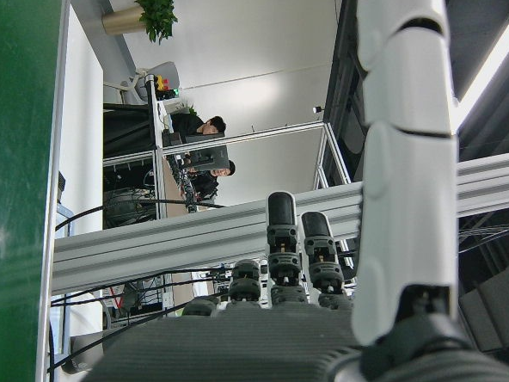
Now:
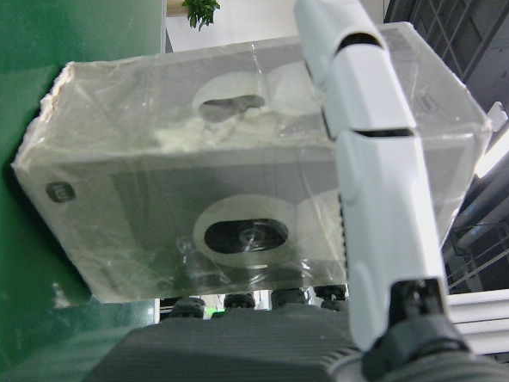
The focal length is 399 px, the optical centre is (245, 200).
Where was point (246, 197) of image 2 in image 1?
out of view
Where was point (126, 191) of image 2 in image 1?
out of view
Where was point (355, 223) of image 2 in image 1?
moved
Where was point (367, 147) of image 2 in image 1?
moved
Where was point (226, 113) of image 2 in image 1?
out of view
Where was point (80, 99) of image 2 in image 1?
out of view
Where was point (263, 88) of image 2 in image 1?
out of view
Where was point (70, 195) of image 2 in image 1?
out of view
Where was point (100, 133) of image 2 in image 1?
out of view
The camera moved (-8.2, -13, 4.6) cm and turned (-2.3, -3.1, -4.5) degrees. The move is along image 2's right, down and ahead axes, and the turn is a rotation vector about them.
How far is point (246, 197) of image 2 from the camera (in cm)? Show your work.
Same point in image 1: out of view, so can't triangulate
Estimated depth ≈ 12.0 cm
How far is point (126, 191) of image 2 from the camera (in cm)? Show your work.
Same point in image 1: out of view, so can't triangulate
Estimated depth ≈ 11.5 cm
